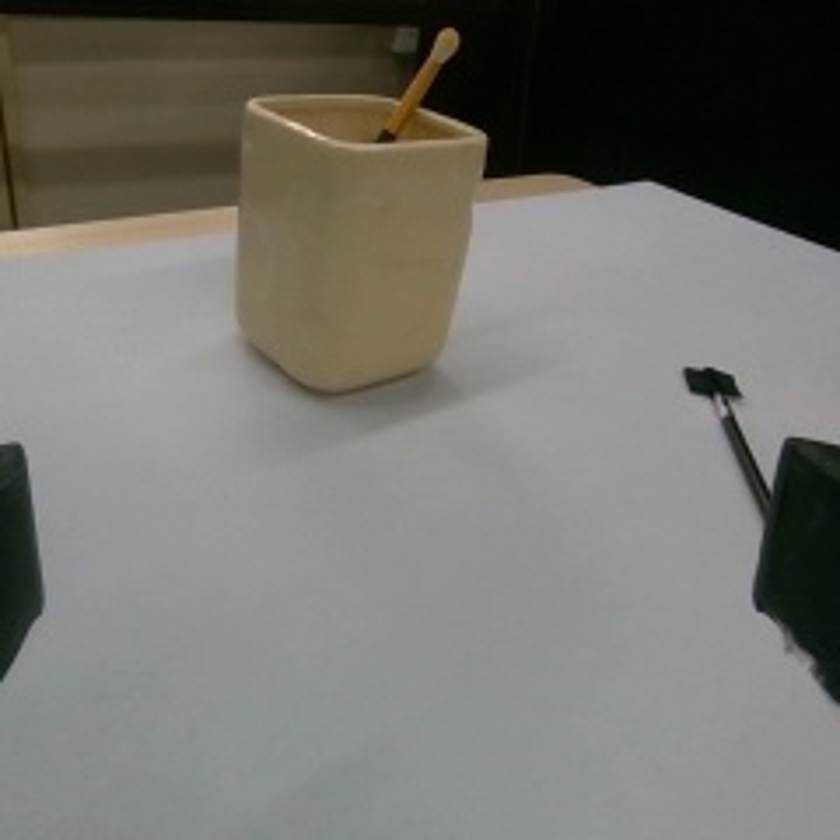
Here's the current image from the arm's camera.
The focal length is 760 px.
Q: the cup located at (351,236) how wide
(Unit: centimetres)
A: The true width of the cup located at (351,236) is 9.8 centimetres.
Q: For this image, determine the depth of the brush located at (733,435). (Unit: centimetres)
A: The brush located at (733,435) is at a depth of 34.1 centimetres.
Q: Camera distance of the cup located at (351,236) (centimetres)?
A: The cup located at (351,236) is at a depth of 28.8 centimetres.
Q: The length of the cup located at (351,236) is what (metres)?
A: Taking its longest dimension, the cup located at (351,236) measures about 0.140 metres.
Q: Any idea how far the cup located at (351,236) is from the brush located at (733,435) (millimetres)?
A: Straight-line distance, the cup located at (351,236) to the brush located at (733,435): 197 millimetres.
